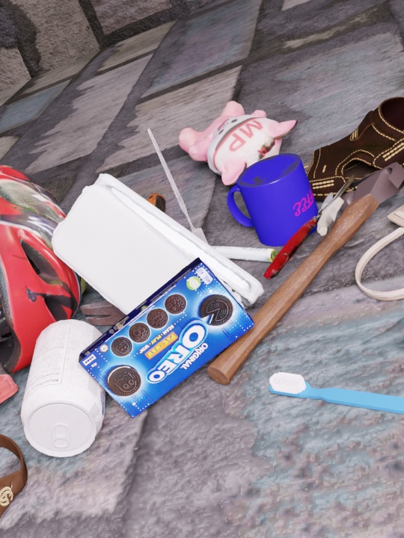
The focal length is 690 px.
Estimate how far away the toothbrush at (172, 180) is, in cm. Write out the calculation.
Edges: (147, 129), (204, 241)
Real span parallel to the image plane ≈ 15.6 cm
Apparent span = sqrt((204 - 147)^2 + (241 - 129)^2) = 126 px
Depth = focal length * real span / apparent span = 690 * 15.6 / 126 = 85.4 cm
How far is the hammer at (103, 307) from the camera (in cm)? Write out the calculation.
Edges: (165, 199), (91, 323)
Real span parallel to the image plane ≈ 19.8 cm
Apparent span = sqrt((165 - 91)^2 + (323 - 199)^2) = 144 px
Depth = focal length * real span / apparent span = 690 * 19.8 / 144 = 94.9 cm
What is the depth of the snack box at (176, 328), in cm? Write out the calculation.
Edges: (105, 391), (228, 290)
Real span parallel to the image plane ≈ 15.0 cm
Apparent span = sqrt((228 - 105)^2 + (391 - 290)^2) = 159 px
Depth = focal length * real span / apparent span = 690 * 15.0 / 159 = 65.1 cm
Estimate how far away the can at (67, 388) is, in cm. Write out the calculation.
Edges: (65, 319), (64, 457)
Real span parallel to the image plane ≈ 13.8 cm
Apparent span = sqrt((65 - 64)^2 + (457 - 319)^2) = 138 px
Depth = focal length * real span / apparent span = 690 * 13.8 / 138 = 69.0 cm
